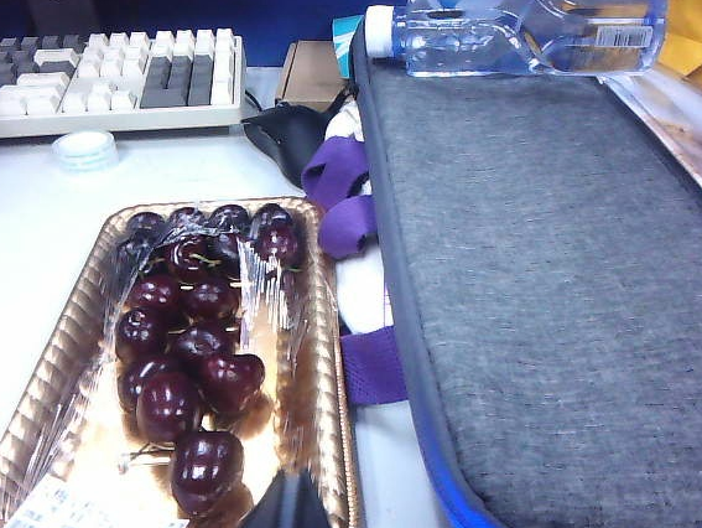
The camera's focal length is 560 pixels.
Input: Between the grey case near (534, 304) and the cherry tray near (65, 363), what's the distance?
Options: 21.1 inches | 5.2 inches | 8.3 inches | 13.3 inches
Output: 8.3 inches
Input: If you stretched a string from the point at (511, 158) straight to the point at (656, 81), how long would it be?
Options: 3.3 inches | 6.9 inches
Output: 6.9 inches
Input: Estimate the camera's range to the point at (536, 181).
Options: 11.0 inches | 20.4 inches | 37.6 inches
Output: 11.0 inches
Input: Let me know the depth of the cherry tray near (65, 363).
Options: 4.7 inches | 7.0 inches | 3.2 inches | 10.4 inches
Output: 10.4 inches
